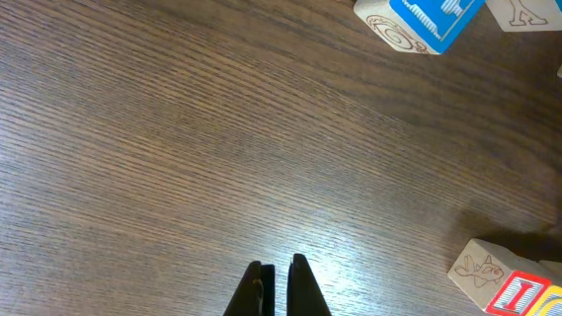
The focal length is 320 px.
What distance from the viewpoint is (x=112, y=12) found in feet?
0.395

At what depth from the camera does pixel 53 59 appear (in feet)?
0.399

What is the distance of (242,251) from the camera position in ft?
0.552

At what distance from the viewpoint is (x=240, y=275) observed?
0.569ft

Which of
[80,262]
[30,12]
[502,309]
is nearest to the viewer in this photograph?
[30,12]

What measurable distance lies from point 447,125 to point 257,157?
0.099 m

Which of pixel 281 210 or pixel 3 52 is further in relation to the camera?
pixel 281 210

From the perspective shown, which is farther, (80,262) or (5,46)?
(80,262)

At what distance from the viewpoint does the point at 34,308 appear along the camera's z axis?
0.513 ft

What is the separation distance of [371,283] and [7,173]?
0.196m

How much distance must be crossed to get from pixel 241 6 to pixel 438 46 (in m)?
0.076

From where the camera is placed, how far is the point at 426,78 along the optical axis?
0.510 ft

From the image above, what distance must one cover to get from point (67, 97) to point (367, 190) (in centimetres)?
14.6

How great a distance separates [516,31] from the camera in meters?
0.147

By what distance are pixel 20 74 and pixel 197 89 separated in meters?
0.068

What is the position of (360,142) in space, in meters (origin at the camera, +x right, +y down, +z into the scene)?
(0.039, -0.007, 0.160)

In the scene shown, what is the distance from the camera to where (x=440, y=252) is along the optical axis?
196 millimetres

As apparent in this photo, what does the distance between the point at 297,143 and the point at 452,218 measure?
0.350 feet

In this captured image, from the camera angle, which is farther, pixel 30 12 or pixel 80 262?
pixel 80 262

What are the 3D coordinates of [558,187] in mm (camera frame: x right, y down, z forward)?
(165, 18, 195)

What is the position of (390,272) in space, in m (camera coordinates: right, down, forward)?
(0.066, 0.069, 0.194)

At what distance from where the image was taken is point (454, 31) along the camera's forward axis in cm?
11.8

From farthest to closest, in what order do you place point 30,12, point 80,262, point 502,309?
point 502,309
point 80,262
point 30,12
